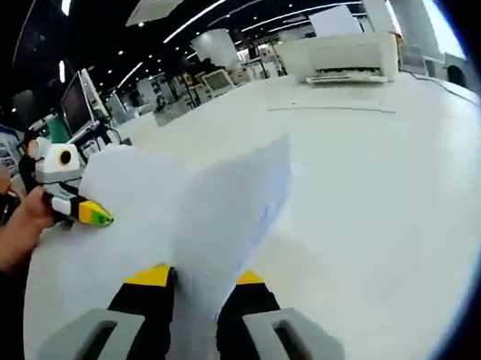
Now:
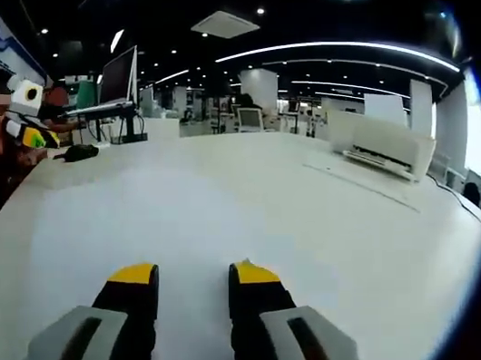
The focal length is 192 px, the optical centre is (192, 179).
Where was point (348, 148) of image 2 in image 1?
[311, 74]
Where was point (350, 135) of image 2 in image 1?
[307, 62]
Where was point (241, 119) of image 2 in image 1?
[210, 85]
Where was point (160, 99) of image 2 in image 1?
[128, 100]
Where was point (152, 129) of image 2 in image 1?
[131, 131]
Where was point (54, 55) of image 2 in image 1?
[13, 110]
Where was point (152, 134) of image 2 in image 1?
[133, 137]
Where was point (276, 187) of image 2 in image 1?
[243, 144]
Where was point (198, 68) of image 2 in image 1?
[150, 56]
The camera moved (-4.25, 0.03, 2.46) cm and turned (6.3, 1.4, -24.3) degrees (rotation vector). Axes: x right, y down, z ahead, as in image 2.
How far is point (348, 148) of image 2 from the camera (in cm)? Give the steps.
Same point in image 1: (311, 74)
Lens distortion: too large to triangulate
Depth by eye ≈ 49.2 cm
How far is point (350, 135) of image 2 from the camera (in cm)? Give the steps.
Same point in image 1: (307, 62)
Lens distortion: too large to triangulate
Depth by eye ≈ 46.6 cm
